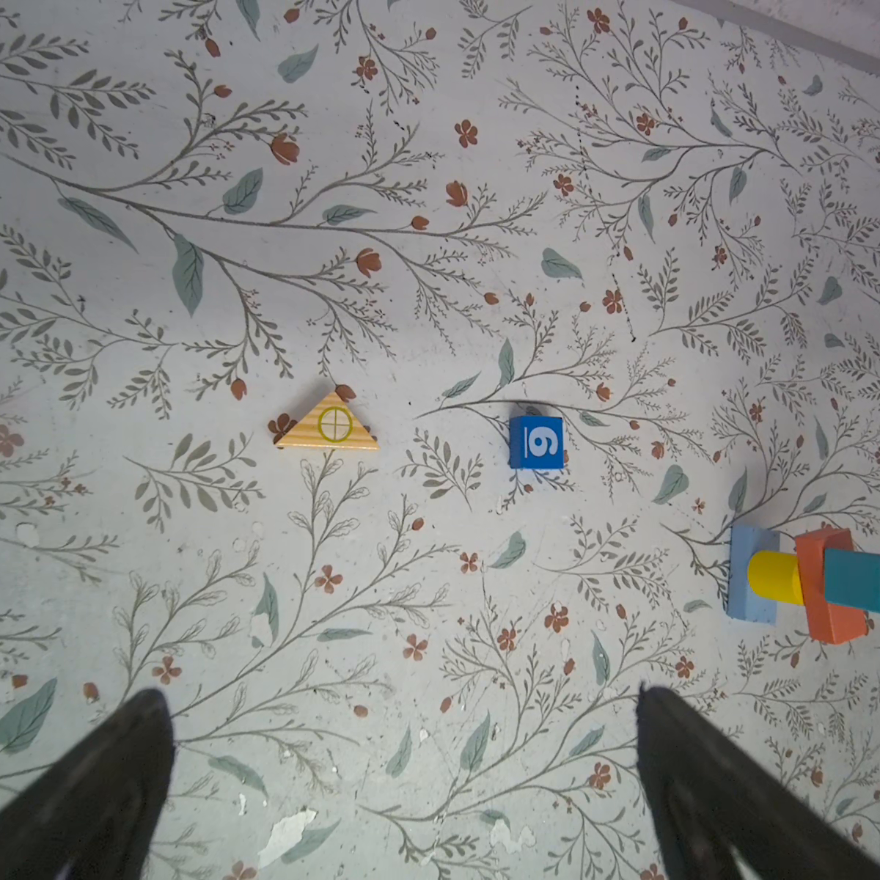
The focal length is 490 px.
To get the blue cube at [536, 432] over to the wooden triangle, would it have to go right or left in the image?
left
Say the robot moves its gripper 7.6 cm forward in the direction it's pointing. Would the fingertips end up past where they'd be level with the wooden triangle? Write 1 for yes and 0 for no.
0
